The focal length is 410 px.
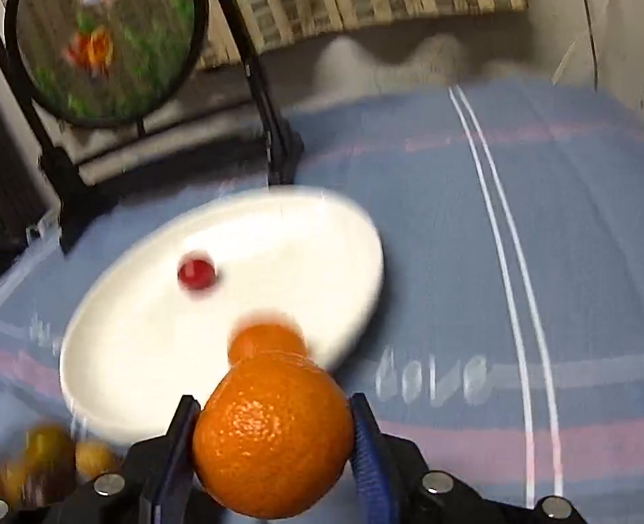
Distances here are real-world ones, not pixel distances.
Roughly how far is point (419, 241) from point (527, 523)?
0.826 feet

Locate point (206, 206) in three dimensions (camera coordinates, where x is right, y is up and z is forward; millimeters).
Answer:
(-139, 69, 484)

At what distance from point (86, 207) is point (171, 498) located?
1.983 feet

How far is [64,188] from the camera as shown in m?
0.529

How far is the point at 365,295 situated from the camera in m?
0.237

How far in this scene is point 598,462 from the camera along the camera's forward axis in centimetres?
14.1

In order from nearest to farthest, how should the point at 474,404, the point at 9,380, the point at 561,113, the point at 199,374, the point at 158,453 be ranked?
the point at 158,453, the point at 474,404, the point at 199,374, the point at 9,380, the point at 561,113

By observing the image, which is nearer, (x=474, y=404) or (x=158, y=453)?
(x=158, y=453)

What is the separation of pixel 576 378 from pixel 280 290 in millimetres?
212

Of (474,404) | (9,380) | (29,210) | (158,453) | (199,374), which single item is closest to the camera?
(158,453)

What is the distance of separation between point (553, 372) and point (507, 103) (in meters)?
0.385

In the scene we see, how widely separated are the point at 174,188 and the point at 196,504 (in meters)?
0.473

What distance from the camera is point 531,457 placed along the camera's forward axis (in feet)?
0.515

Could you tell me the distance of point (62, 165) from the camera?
523 millimetres

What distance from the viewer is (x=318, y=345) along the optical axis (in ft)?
0.806

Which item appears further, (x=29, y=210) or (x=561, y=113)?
(x=29, y=210)

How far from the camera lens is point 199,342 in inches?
11.21

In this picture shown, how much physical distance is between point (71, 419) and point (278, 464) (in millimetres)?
258

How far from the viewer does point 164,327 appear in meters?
0.309

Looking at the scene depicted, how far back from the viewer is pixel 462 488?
73 millimetres

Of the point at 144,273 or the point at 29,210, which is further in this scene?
the point at 29,210

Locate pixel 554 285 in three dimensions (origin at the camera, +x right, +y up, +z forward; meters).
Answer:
(0.148, -0.012, 0.230)

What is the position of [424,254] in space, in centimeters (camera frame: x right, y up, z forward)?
(7.5, 0.6, 29.3)
